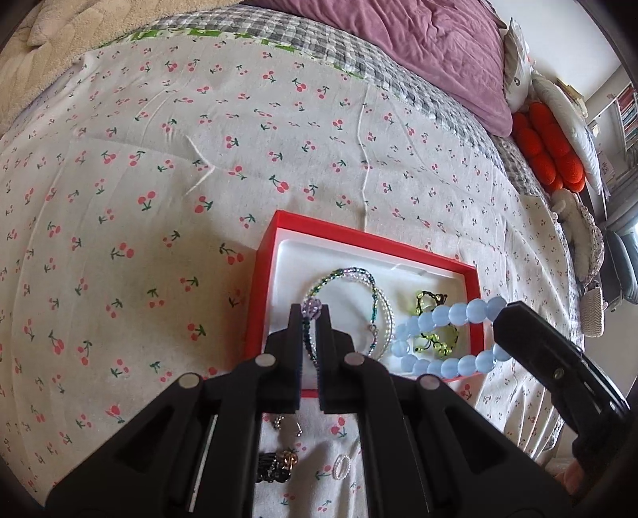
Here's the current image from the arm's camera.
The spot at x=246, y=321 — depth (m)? The depth is 0.146 m.
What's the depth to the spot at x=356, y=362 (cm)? Depth: 7.6 cm.
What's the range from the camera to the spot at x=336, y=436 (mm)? Roughly 139 mm from the viewpoint.
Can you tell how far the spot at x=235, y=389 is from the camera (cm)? Close to 6.3 cm.
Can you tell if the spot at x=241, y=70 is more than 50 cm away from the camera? No
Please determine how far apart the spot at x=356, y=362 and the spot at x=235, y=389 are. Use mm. It comes to 40 mm.
